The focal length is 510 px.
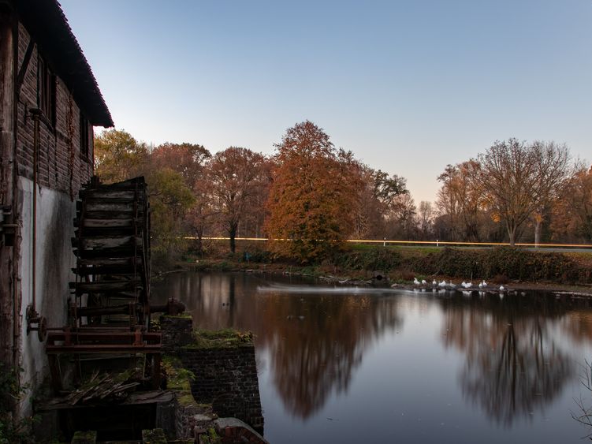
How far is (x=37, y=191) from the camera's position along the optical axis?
267 inches

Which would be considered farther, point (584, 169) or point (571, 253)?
point (584, 169)

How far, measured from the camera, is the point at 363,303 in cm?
2319

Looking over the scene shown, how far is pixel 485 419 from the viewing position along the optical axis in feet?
33.7

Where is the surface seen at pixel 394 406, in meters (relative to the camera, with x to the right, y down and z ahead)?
(2.13, 3.99, 10.90)

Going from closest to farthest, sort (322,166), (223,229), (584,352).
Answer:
(584,352) < (322,166) < (223,229)

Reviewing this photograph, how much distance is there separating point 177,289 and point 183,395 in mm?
19943

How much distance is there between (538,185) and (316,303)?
19.6 m

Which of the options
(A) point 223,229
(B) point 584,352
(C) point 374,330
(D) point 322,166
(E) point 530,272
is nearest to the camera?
(B) point 584,352

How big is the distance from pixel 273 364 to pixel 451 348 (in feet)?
18.5

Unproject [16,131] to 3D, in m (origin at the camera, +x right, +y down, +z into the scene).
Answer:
(-3.07, -1.00, 5.83)

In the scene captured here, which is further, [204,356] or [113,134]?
[113,134]

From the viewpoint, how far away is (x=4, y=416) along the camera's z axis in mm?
5310

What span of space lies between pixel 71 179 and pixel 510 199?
3085 centimetres

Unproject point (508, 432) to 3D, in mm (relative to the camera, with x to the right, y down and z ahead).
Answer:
(4128, 4083, 9638)

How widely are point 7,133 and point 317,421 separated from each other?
7694 millimetres

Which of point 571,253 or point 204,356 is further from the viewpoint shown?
point 571,253

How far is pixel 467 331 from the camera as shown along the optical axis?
57.8 feet

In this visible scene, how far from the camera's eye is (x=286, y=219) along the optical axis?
3465 centimetres

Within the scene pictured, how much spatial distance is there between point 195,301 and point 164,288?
449cm

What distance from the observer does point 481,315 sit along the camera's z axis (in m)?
20.4

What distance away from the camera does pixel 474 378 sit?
12.6 metres

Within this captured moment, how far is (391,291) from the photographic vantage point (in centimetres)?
2739
